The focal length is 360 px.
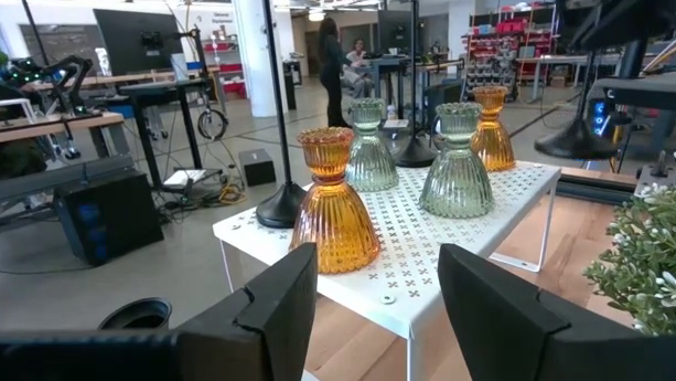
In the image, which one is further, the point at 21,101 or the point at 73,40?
the point at 73,40

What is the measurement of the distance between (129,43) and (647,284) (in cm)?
320.6

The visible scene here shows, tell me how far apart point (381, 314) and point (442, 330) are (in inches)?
8.00

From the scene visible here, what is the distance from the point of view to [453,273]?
0.093m

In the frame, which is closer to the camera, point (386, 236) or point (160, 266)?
point (386, 236)

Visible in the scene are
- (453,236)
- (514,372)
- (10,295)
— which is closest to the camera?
(514,372)

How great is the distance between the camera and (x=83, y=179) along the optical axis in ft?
7.278

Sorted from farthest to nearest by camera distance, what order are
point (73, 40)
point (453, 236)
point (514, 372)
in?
point (73, 40) → point (453, 236) → point (514, 372)

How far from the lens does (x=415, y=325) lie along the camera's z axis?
209 millimetres

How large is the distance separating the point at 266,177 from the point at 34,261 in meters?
1.754

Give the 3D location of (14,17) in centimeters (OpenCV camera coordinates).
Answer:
(-353.4, -189.3, 400.4)

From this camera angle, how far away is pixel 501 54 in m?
4.985

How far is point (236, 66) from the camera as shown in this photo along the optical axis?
18.875 feet

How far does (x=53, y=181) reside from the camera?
7.162ft

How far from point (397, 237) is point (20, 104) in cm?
287.8

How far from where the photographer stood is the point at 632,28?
0.302 metres

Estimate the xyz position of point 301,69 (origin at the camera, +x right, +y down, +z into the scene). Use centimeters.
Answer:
(-55.9, -187.0, 554.6)

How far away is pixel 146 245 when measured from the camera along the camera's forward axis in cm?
241.2

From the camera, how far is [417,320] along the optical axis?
8.30 inches

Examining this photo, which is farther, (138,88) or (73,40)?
(73,40)

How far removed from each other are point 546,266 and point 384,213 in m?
0.278

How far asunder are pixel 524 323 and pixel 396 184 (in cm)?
34.6

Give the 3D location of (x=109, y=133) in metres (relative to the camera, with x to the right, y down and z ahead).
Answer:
(-1.610, -0.404, 2.547)
